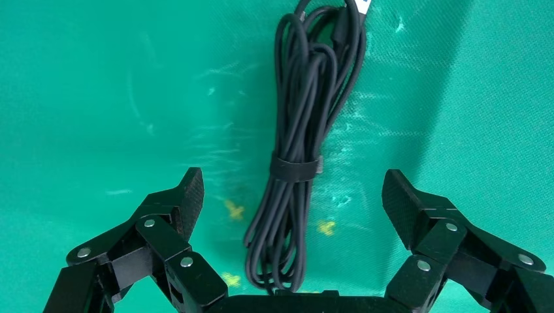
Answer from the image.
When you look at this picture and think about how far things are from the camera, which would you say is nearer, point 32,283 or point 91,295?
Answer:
Point 91,295
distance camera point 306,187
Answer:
16.5 cm
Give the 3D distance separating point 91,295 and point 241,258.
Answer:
13.8 cm
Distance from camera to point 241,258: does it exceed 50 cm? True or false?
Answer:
False
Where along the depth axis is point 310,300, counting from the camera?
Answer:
7.1 cm
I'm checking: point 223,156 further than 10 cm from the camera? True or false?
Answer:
True
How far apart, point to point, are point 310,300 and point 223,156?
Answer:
12.7 cm
